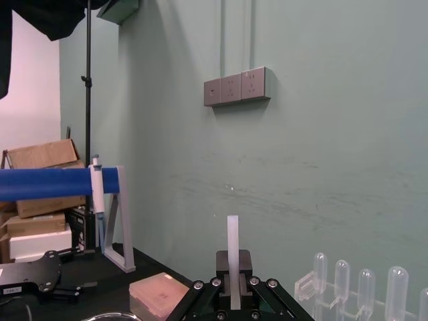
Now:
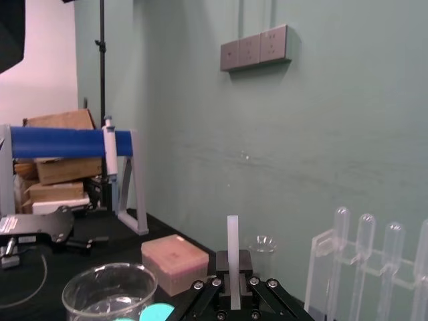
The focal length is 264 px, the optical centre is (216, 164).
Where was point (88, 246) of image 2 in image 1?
[76, 293]
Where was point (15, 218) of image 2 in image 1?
[1, 268]
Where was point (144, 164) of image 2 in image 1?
[129, 194]
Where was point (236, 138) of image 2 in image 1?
[220, 170]
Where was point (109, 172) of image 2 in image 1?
[96, 211]
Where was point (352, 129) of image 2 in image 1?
[329, 163]
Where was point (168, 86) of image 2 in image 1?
[153, 118]
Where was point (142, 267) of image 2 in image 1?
[134, 316]
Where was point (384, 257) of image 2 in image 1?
[359, 300]
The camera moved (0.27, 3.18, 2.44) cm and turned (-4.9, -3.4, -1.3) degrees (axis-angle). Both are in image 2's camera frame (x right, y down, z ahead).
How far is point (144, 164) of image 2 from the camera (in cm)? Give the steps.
Match in image 1: (129, 194)
Lens distortion: small
Corrected for the turn = (129, 194) rotated by (4.9, 3.4, 1.3) degrees = (146, 169)
Shift in y = 169 - 164 = 5 px, too small to triangulate
Depth by eye ~ 148.4 cm
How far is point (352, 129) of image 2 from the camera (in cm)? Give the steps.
Match in image 1: (329, 163)
Lens distortion: small
Corrected for the turn = (329, 163) rotated by (4.9, 3.4, 1.3) degrees = (349, 143)
Shift in y = 143 - 129 = 14 px
Pixels from centre = 143 - 164 = -21 px
Depth = (focal length * move down - pixels from centre * move ahead) / shift = (264 * 3.18 - (-21) * 2.44) / 14 = (839.52 - (-51.24)) / 14 = 890.76 / 14 = 63.6 cm
